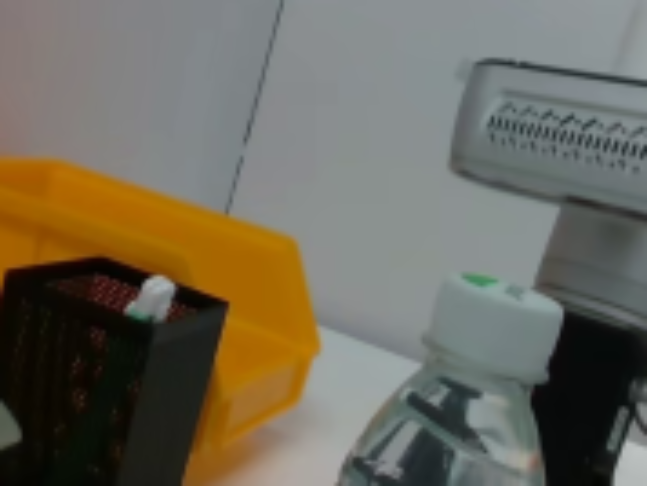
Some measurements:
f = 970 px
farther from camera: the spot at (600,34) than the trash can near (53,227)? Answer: yes
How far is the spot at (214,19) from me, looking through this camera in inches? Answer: about 31.7 inches
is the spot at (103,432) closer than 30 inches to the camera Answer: yes
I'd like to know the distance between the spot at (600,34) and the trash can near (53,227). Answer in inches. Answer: about 20.7 inches
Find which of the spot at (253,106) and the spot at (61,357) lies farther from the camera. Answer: the spot at (253,106)
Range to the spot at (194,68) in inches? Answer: about 31.5 inches
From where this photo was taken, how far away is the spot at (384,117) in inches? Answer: about 34.9 inches
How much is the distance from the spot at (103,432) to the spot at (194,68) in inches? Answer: about 18.3 inches
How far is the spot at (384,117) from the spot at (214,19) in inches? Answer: about 7.1 inches
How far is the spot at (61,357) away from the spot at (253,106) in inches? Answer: about 21.7 inches
